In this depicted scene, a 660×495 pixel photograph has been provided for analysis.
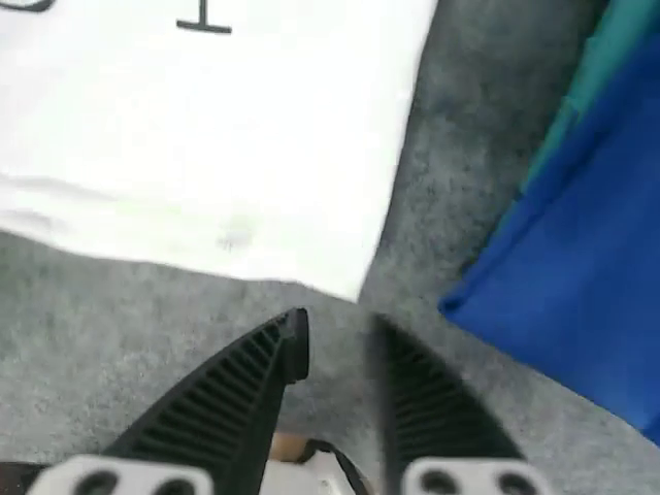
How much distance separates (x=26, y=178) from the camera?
0.196m

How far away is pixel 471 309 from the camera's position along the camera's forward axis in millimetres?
182

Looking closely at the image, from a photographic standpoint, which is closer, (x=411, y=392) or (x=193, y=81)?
(x=411, y=392)

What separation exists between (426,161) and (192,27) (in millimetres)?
100

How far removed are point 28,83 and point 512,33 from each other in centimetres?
18.0

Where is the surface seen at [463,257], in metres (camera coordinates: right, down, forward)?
(0.060, 0.006, 0.203)

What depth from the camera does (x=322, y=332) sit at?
22.4cm

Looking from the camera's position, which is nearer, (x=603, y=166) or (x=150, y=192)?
(x=603, y=166)

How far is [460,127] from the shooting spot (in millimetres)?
179

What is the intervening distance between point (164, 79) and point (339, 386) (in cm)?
16.2

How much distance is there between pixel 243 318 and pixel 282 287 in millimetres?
26

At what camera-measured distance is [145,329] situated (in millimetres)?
228

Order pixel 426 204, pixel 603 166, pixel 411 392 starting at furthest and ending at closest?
pixel 426 204 > pixel 603 166 > pixel 411 392

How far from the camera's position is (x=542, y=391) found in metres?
0.234

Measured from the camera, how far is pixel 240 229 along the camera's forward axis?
0.202 meters

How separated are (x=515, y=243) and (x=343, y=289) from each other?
3.03 inches

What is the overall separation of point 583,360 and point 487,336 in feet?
0.128

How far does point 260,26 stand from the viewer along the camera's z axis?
0.547 ft

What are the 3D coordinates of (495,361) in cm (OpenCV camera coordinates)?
(8.2, 5.7, 22.7)

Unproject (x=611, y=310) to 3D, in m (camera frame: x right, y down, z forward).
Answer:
(0.107, 0.025, 0.176)

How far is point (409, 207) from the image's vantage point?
0.194 meters

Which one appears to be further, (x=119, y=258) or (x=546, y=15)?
(x=119, y=258)

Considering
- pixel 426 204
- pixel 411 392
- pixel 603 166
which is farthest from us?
pixel 426 204
